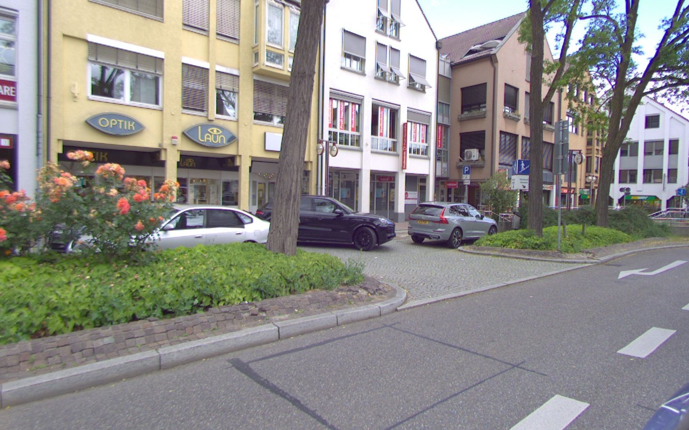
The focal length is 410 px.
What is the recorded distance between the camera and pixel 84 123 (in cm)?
1451

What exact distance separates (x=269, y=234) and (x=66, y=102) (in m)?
11.6

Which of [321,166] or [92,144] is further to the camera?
[321,166]

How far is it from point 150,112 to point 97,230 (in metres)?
12.6

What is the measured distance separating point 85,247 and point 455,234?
1241 cm

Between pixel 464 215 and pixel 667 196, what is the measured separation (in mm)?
47872

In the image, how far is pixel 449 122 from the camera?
1191 inches

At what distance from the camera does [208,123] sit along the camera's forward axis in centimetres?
1721

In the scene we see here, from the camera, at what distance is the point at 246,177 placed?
60.9 ft

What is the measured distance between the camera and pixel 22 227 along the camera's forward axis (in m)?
4.99

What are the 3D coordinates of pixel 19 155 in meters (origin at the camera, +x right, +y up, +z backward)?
(-10.59, 1.86, -13.29)

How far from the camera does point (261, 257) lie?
617 cm

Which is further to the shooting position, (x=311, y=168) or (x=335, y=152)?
(x=311, y=168)

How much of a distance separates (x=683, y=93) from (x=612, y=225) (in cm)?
840

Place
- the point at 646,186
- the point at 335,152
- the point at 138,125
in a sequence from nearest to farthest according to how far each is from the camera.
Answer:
the point at 138,125 < the point at 335,152 < the point at 646,186

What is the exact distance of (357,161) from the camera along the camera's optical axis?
23.0 metres

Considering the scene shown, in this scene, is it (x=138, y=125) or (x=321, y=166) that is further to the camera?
(x=321, y=166)

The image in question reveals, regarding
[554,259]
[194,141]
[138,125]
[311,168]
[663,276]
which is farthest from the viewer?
[311,168]

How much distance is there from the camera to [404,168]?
25537 mm

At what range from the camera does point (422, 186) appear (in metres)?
32.2

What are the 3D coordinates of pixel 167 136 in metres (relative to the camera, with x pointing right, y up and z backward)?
(-7.05, 3.01, -16.25)

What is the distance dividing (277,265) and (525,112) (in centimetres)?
2950

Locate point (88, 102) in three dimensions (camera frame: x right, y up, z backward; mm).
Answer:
(-9158, 3897, -14545)
